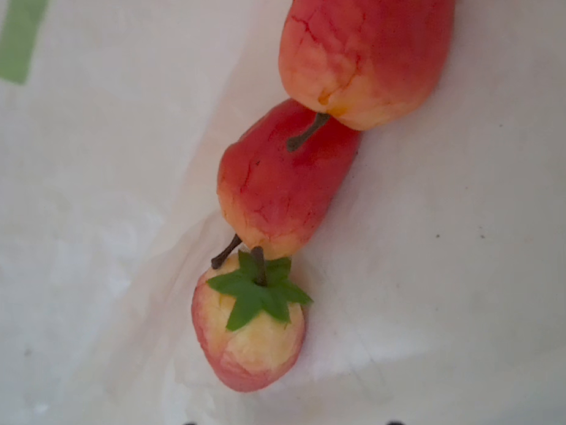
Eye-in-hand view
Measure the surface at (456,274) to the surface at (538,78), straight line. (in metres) 0.061
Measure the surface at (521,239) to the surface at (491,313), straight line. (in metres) 0.023
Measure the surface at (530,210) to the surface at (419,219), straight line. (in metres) 0.036
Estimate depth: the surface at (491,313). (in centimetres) 12.6
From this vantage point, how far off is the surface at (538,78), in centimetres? 12.2
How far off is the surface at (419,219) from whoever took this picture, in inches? 5.8
